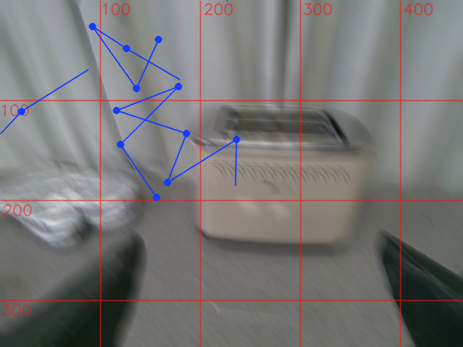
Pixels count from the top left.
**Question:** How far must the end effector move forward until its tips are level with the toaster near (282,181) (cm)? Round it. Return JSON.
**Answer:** {"value_cm": 25}

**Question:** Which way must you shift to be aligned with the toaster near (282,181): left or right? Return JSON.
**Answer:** {"value": "right"}

